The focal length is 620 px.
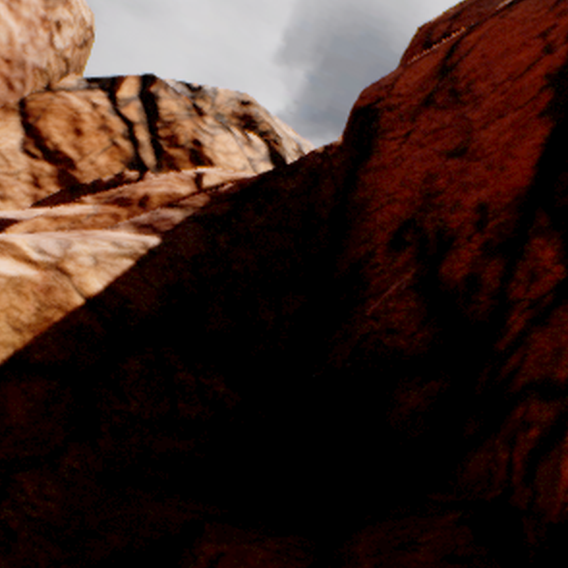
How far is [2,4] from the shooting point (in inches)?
1366

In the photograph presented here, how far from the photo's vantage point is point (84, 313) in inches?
342

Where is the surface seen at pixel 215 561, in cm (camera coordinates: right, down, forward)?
(-77, 309, 650)

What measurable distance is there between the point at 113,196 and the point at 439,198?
829 cm

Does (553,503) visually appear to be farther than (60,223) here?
No

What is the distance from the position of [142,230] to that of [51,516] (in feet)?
19.7

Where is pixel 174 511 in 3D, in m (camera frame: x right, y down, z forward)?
(-1.37, 2.84, 7.30)

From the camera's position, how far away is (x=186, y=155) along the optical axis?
36.1m

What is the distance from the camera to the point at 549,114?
10.4 m

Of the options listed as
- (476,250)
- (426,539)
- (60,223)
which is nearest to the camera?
(426,539)

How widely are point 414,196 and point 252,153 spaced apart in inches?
1138

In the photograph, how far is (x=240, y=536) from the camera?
22.8ft

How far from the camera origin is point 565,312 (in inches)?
314

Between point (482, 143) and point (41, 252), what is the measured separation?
7.35m

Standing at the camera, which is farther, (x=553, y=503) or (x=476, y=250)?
(x=476, y=250)

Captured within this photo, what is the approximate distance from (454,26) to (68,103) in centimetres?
2649

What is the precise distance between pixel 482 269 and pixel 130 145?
2940cm

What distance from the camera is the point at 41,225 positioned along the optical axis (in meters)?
13.9

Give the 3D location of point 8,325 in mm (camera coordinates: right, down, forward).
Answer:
(-3688, 560, 7844)

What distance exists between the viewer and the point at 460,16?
1657cm

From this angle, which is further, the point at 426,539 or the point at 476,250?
the point at 476,250

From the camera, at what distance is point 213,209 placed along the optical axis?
11.8 m

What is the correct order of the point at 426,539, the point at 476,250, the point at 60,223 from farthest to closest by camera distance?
the point at 60,223 → the point at 476,250 → the point at 426,539
